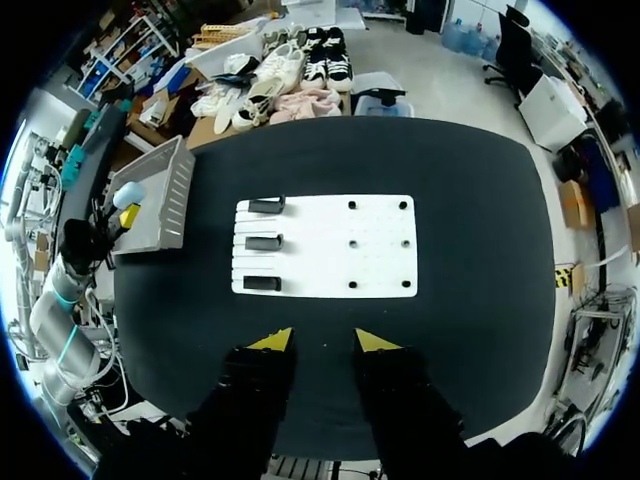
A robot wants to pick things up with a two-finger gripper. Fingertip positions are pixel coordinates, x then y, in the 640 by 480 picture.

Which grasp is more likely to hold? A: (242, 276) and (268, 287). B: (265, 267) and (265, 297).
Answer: B

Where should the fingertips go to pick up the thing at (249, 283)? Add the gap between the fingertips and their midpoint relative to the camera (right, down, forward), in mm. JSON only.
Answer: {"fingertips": [[265, 270], [265, 295]], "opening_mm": 40, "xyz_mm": [-92, 49, 318]}

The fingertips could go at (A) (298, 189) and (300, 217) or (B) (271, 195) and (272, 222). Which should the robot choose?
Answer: B

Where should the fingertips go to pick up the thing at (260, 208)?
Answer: [[270, 220], [272, 197]]

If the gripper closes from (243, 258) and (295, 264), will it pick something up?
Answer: No

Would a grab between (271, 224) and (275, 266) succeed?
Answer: Yes

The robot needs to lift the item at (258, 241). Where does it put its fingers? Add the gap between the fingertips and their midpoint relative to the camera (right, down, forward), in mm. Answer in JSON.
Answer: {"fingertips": [[268, 258], [269, 232]], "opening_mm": 41, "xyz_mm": [-87, -9, 323]}

